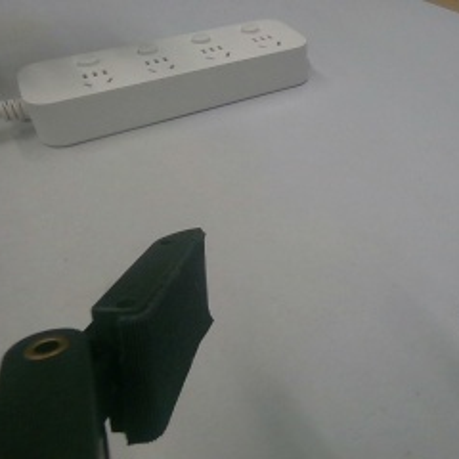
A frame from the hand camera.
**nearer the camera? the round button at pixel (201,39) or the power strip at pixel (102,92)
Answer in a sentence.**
The power strip is nearer.

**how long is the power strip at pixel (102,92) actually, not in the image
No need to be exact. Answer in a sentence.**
It's about 0.19 m long.

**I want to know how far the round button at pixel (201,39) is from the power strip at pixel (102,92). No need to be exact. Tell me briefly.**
Roughly 0.10 m in a straight line.

